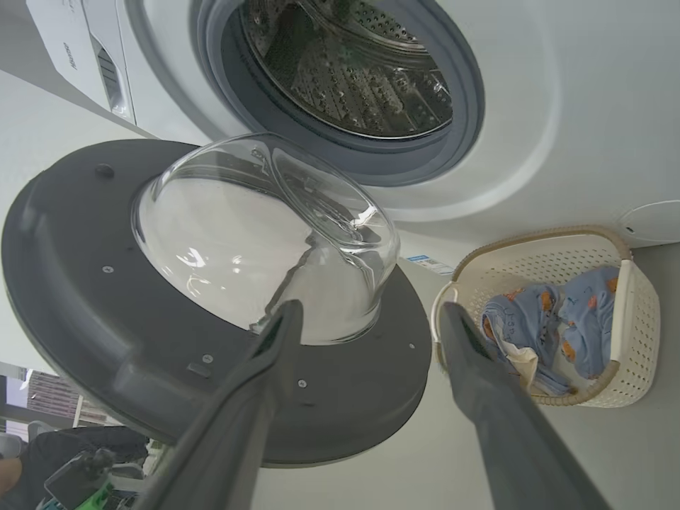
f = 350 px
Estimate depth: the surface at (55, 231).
264 mm

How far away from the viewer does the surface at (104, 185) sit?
317 mm

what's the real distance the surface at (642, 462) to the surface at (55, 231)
615 mm

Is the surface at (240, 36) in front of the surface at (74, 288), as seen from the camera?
no

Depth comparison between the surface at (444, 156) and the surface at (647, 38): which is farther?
the surface at (444, 156)

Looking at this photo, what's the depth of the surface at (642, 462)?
362 mm

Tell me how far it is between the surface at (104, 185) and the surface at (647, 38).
426 mm

